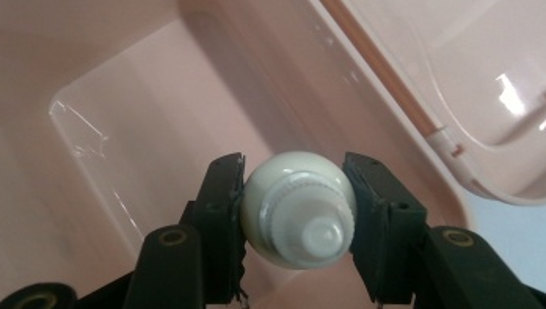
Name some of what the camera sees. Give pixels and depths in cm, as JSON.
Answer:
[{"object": "white bottle", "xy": [297, 209], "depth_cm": 7.9}]

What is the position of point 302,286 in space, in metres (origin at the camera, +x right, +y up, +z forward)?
(0.018, -0.085, 0.217)

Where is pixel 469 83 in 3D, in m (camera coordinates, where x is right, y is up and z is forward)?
(0.090, 0.032, 0.158)

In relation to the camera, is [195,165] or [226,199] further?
[195,165]

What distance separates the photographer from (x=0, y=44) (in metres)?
0.18

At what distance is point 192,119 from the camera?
0.802ft

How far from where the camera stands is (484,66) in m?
0.16

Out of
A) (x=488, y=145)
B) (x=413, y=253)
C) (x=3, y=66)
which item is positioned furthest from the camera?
(x=3, y=66)

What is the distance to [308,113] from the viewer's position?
232 mm

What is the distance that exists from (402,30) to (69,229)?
0.20m

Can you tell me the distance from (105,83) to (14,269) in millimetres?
150

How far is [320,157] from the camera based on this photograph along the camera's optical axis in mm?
93

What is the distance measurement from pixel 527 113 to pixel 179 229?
16.3 cm

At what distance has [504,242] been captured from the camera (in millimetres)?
241

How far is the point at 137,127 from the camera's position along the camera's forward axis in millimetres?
242

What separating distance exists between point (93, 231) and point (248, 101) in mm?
134

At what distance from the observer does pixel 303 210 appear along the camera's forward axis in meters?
0.08

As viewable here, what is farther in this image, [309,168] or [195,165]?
[195,165]
